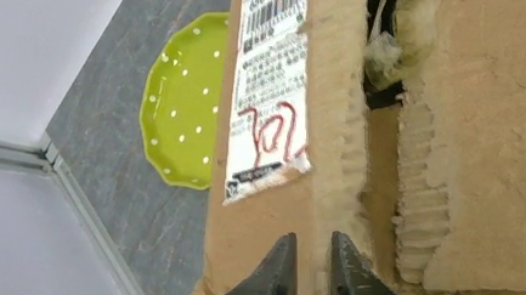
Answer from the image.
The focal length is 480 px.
What's the horizontal offset of the white label at <269, 88> from the tool tip in this view? A rough figure will do. Spell it out. Answer: Left by twenty-two millimetres
From where this photo was taken, how far away is the white label at <269, 88>? A rough figure will do. Spell it out. Answer: Two hundred thirty-six millimetres
Could you tell me how far to the left or right the green dotted plate at <180, 106> is from the fingers? A rough figure will do. Spell it out. Answer: Left by one hundred fifty-six millimetres
how far do I still have to push forward to be even with the green dotted plate at <180, 106>
A rough figure will do. Spell it out. Answer: Three hundred thirty-six millimetres
